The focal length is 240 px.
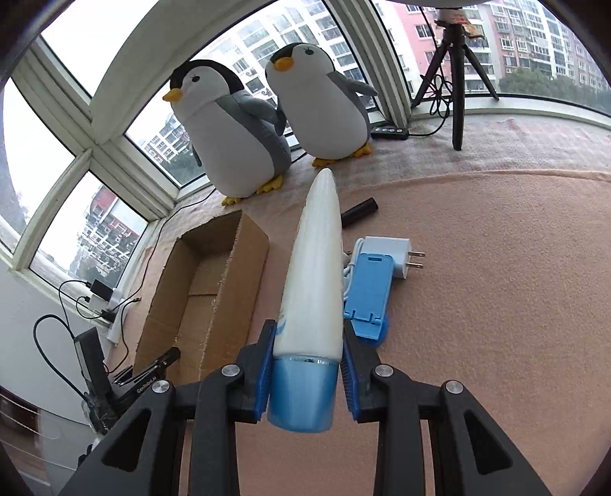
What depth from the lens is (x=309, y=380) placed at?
85 millimetres

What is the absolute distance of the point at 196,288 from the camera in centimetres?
35.9

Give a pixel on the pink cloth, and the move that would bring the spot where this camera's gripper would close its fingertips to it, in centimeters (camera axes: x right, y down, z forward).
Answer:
[497,305], offset (16.7, 0.0, 2.7)

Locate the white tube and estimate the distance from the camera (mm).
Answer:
(313,275), 110 mm

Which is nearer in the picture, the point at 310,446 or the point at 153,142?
the point at 310,446

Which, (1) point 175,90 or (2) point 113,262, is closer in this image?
(1) point 175,90

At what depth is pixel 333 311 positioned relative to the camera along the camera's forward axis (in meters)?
0.103

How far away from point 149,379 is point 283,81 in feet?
1.425

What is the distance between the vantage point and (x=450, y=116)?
30.4 cm

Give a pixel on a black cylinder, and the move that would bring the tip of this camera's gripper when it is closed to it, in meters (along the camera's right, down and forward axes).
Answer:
(359, 212), offset (0.062, -0.099, 0.142)

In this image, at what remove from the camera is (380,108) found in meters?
0.358

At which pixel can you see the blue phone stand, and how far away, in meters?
[369, 290], 0.203 meters

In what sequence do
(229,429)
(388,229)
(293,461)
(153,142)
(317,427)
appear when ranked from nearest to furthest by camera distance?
(229,429)
(317,427)
(293,461)
(388,229)
(153,142)

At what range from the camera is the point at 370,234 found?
262 mm

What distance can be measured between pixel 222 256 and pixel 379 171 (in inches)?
10.98

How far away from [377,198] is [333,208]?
0.163 metres

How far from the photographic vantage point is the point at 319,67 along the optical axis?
240mm

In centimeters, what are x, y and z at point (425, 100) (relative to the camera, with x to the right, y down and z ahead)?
(22.2, -30.9, 31.9)

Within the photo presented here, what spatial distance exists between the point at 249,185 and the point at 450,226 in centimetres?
34.4

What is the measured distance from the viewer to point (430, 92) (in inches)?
10.98

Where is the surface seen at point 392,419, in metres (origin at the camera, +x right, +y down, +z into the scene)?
(0.025, 0.045, 0.054)
